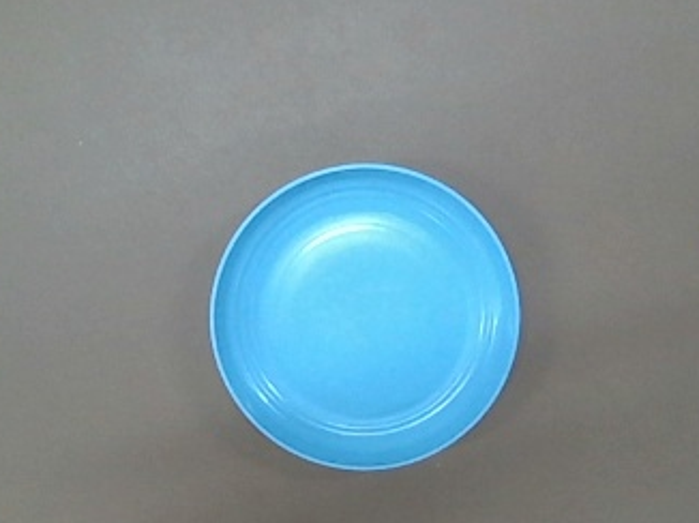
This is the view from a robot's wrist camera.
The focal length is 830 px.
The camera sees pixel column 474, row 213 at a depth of 52.6 centimeters.
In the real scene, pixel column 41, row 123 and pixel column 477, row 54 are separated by 28.4 centimeters, point to point.
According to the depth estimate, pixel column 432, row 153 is 54.7 centimeters from the camera.
